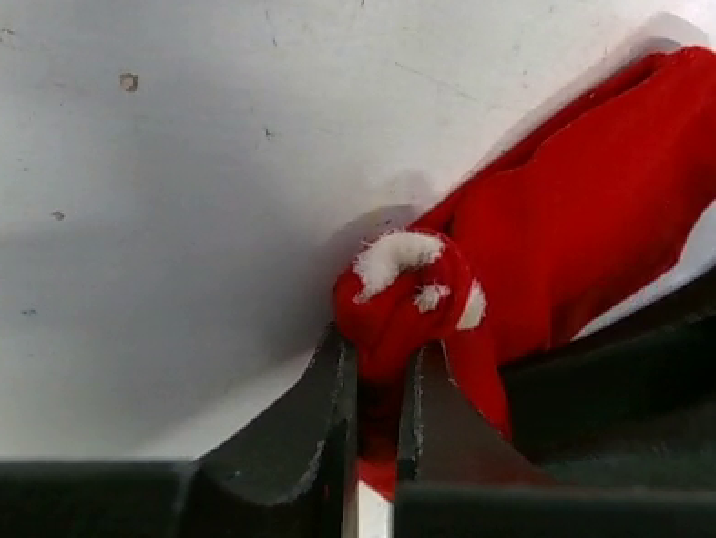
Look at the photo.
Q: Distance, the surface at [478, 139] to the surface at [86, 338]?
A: That's roughly 0.086 metres.
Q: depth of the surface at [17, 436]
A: Estimated at 0.128 metres.
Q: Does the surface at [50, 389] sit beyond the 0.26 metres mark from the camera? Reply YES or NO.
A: NO
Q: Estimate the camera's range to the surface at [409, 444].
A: About 0.088 metres from the camera.
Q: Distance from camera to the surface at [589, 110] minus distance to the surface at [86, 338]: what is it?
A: The gap is 0.035 metres.
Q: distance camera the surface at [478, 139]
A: The depth is 0.151 metres.
